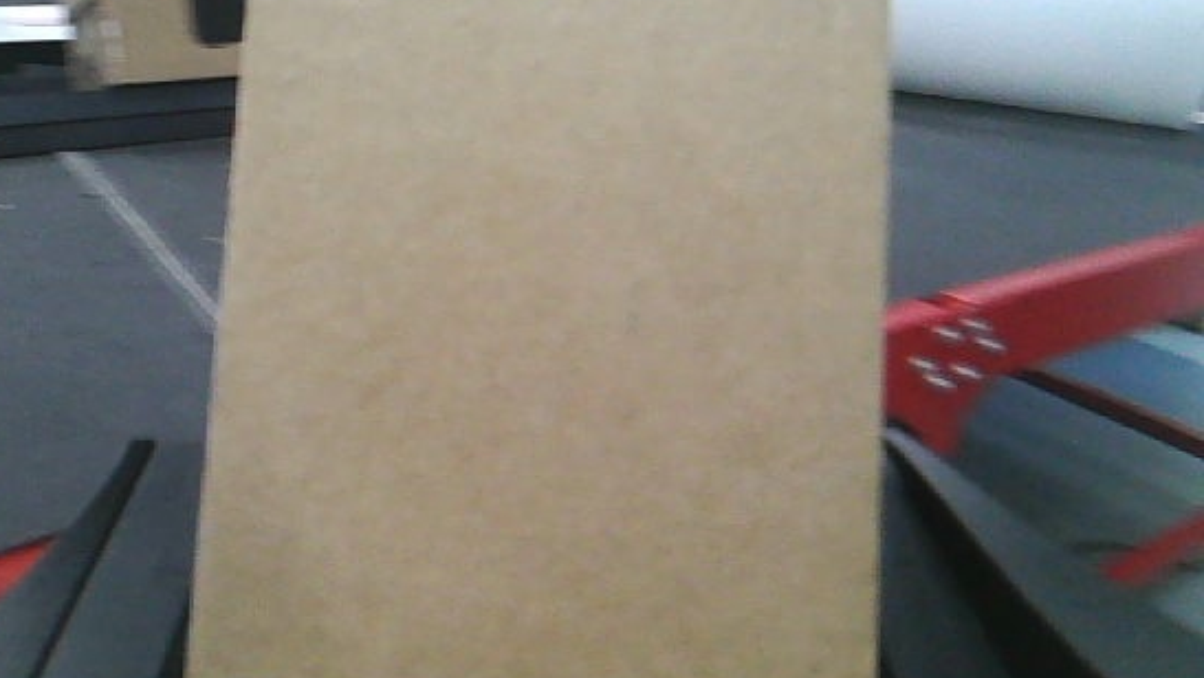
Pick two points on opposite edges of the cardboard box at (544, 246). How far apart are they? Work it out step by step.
Physical span ≈ 5.1 cm
Endpoints: (227, 238), (885, 255)
Apparent span = √((885 - 227)² + (255 - 238)²) = 658 px
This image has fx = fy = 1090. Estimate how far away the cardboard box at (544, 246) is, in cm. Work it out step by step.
Distance from the camera = focal length · physical span / apparent span = 1090 · 5.1 / 658 = 8.4 cm
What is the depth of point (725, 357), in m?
0.08
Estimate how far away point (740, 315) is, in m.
0.08
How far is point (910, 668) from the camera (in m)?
0.08
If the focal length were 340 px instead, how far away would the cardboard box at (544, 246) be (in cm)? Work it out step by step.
Distance from the camera = focal length · physical span / apparent span = 340 · 5.1 / 658 = 2.6 cm
